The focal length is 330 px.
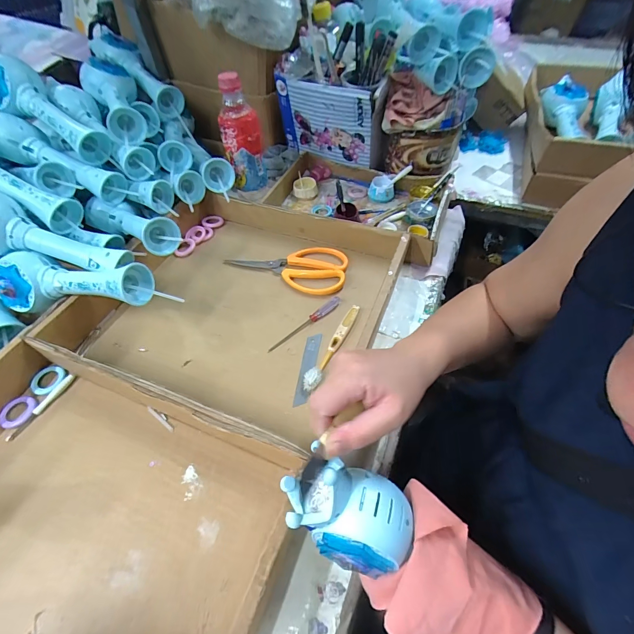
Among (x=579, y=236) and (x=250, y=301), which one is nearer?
(x=579, y=236)

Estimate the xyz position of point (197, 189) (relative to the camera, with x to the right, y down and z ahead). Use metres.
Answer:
(-0.197, -0.210, 0.544)

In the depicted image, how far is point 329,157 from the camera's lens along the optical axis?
63.7 cm

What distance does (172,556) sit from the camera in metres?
0.29

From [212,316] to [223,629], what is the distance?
32.5cm

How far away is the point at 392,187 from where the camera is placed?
1.992ft

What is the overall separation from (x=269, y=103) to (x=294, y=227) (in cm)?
23.0

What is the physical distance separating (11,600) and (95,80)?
26.28 inches

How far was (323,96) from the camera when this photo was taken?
0.53 meters

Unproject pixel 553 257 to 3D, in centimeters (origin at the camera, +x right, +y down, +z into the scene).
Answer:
(17.6, -4.4, 24.6)

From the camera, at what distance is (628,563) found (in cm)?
20.0

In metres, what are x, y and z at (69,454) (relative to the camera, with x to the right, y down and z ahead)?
(-0.263, 0.146, 0.352)

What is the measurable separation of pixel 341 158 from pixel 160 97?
328mm

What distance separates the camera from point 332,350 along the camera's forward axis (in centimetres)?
41.1

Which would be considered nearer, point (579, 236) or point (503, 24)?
point (579, 236)

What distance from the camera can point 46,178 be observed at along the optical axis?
0.47m

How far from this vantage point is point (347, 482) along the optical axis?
9.91 inches

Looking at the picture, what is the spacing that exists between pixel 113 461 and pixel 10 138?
1.532 feet

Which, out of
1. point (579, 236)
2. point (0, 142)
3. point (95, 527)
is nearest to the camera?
point (579, 236)

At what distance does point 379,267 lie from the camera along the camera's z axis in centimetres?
52.2

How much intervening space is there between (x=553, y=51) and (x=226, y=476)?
5.790 feet

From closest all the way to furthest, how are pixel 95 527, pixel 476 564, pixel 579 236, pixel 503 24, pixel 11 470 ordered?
1. pixel 579 236
2. pixel 476 564
3. pixel 95 527
4. pixel 11 470
5. pixel 503 24
